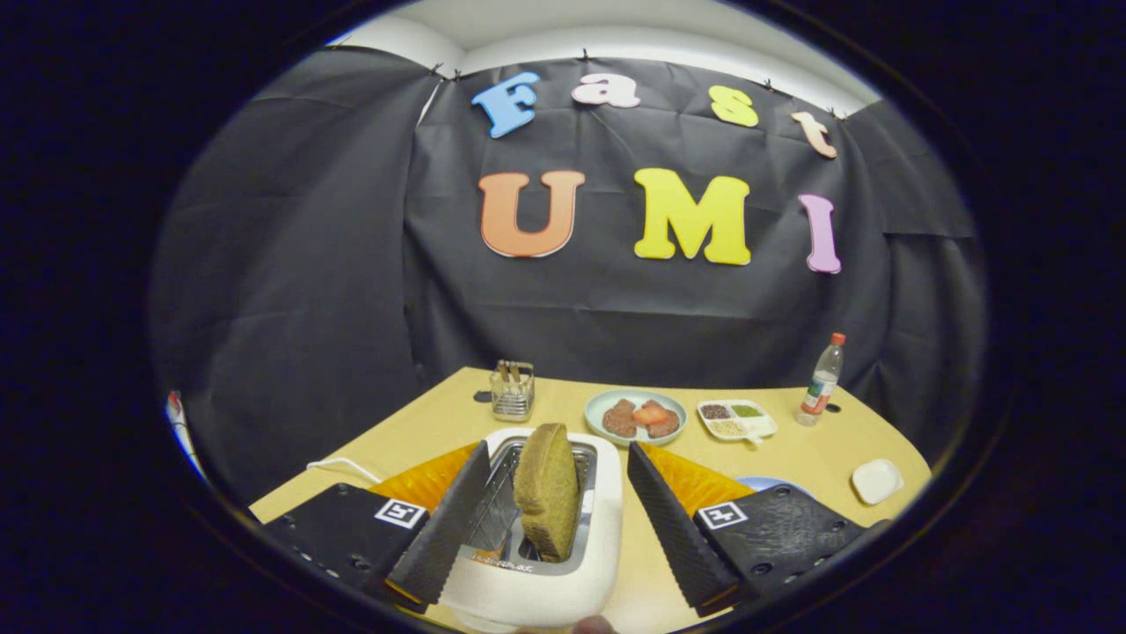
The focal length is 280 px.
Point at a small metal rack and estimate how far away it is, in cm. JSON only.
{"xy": [513, 390], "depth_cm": 49.9}
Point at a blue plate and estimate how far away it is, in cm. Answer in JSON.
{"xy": [767, 482], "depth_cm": 24.9}
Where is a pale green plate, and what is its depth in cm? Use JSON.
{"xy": [635, 404], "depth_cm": 57.3}
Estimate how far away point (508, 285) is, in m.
0.815
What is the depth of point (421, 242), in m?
0.776
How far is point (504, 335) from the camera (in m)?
0.836
